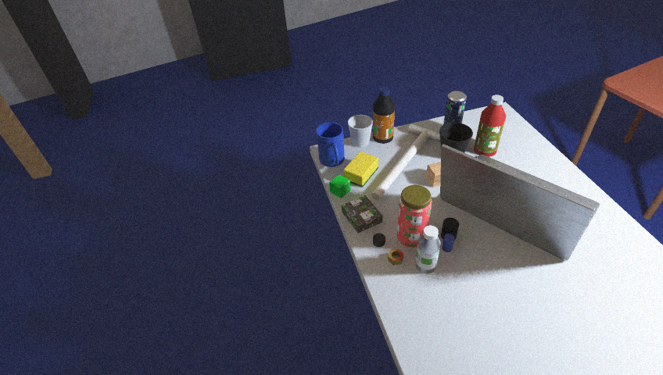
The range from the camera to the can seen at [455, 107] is 48.4 in.
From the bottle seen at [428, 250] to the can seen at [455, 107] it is 20.2 in.
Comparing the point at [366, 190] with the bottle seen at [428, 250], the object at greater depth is the point at [366, 190].
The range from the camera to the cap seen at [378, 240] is 40.0 in.
